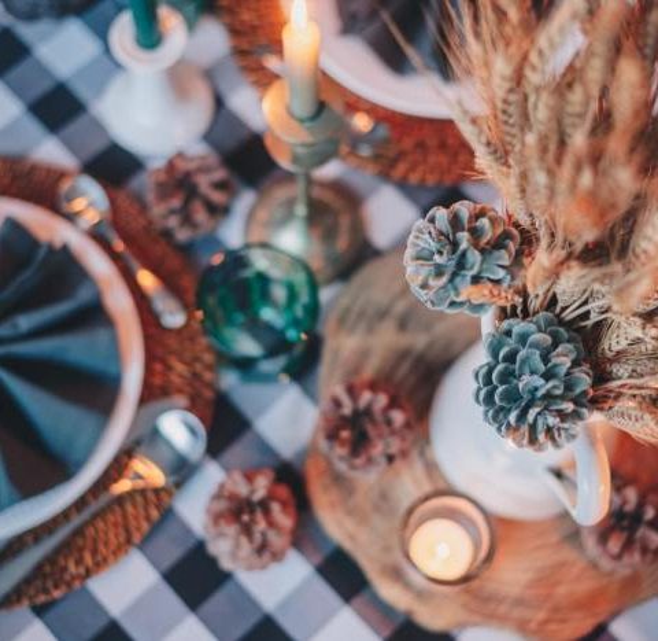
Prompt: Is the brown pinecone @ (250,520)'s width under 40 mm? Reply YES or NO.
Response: NO

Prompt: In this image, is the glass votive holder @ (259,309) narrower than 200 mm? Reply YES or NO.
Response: YES

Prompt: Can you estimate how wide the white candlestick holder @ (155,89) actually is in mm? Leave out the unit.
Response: 78

